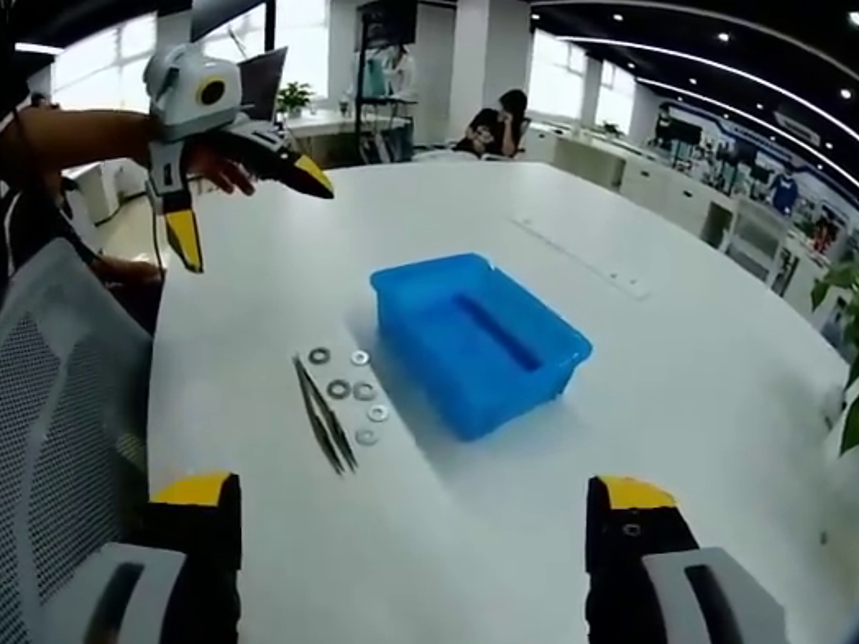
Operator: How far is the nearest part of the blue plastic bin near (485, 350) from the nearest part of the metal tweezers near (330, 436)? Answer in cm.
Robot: 6.7 cm
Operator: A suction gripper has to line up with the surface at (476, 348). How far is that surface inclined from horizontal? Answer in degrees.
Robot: 0°
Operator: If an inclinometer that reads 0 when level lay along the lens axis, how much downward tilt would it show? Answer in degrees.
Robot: 38°
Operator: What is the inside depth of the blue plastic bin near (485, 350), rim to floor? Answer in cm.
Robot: 5.0 cm
